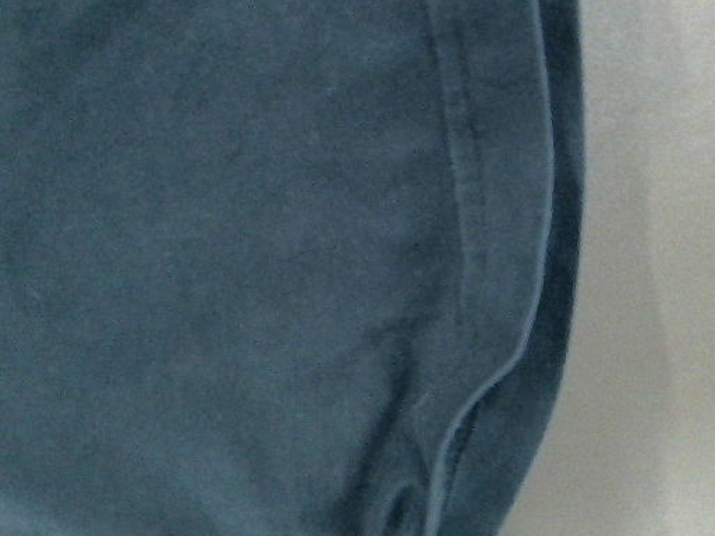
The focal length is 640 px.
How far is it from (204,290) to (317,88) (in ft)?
0.179

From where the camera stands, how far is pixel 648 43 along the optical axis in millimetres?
141

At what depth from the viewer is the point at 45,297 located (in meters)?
0.157

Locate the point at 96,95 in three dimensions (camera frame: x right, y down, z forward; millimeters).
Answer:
(-61, -41, 149)

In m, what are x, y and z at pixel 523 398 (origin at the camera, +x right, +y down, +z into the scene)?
(0.038, 0.030, 0.149)

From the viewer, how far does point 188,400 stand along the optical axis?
15.7cm

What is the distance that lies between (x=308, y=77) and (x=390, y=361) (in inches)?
2.66

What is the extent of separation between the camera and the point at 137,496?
159 mm

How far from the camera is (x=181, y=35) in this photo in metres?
0.145

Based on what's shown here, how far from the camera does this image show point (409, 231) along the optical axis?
147mm

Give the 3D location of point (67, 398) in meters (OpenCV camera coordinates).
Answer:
(-0.071, 0.032, 0.159)

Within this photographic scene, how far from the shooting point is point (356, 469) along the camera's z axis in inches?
6.10

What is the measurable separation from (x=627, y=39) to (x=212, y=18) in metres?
0.092

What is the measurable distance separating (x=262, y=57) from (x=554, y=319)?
0.088 m

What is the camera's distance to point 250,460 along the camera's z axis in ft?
0.513

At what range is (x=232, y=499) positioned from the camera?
158 mm

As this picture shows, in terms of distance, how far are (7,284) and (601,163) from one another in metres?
0.144
